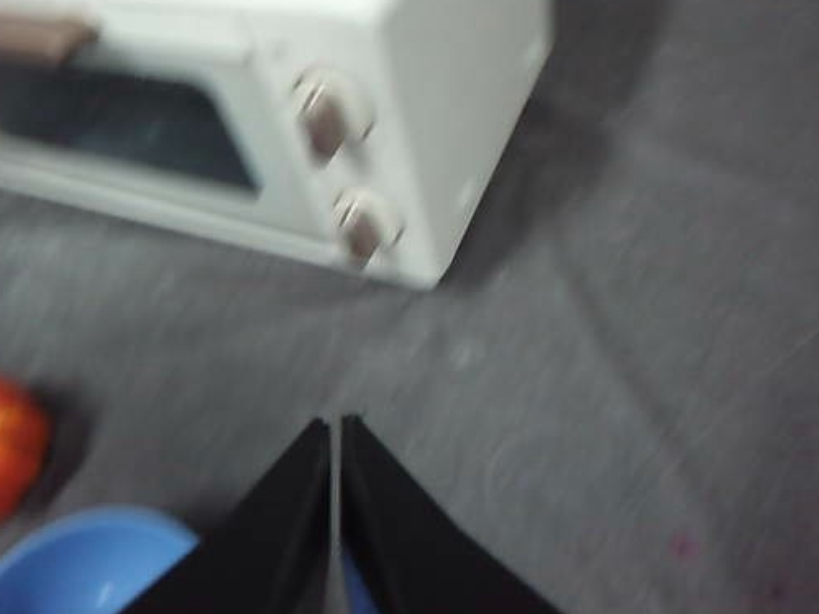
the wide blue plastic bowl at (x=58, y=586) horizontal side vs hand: Left
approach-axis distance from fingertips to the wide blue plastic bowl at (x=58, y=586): 16.6 centimeters
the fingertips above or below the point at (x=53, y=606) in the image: Above
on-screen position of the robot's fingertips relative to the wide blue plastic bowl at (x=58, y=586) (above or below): Above
